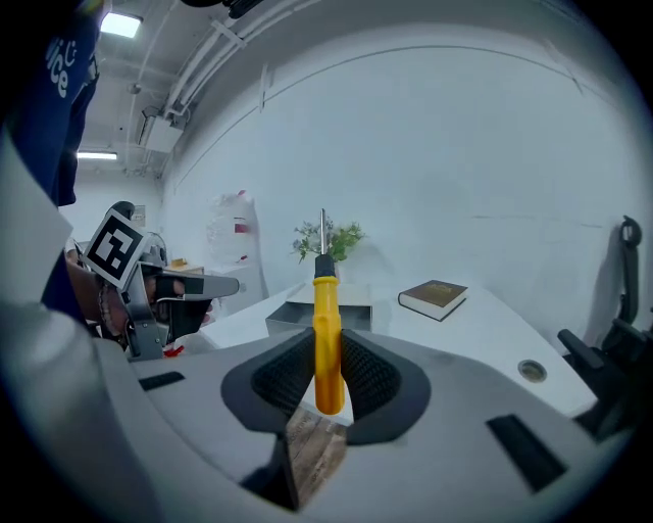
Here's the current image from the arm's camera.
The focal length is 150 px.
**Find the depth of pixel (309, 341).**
0.097 m

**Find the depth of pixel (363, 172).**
0.687 m

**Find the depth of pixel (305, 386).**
0.086 m

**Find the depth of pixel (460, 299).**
0.428 m

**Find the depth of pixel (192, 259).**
1.860 m

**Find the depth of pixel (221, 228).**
0.885 m

